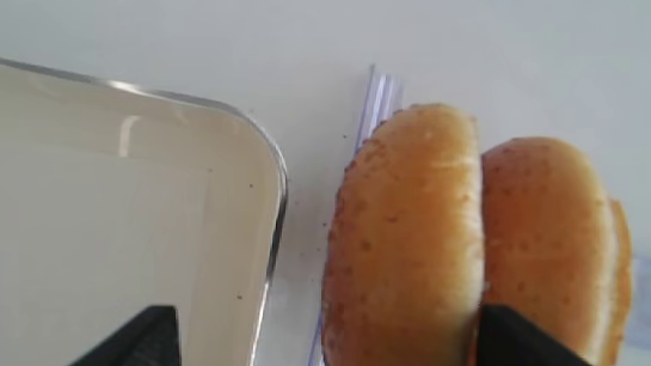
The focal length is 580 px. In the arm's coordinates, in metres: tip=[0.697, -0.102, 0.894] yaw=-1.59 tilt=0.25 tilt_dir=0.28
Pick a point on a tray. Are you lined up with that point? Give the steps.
Tray: pixel (87, 214)
Spot straight below the gripper: (328, 330)
Offset right in the image ≈ -0.098 m
Offset up in the image ≈ 0.014 m
Image right, in the arm's axes = (cos(yaw), sin(yaw)) = (cos(-1.59), sin(-1.59)) = (-0.019, -1.000)
Image up, in the arm's axes = (-sin(yaw), cos(yaw)) = (1.000, -0.019)
Move = offset right × image right + offset up × image up = -0.098 × (-0.019, -1.000) + 0.014 × (1.000, -0.019) = (0.016, 0.098) m
Goal = tip + move = (0.697, -0.102) + (0.016, 0.098) = (0.713, -0.004) m
Distance to move = √(0.016² + 0.098²) = 0.099 m
Lined up (within 0.02 m)? 0.099 ≥ 0.02, so no
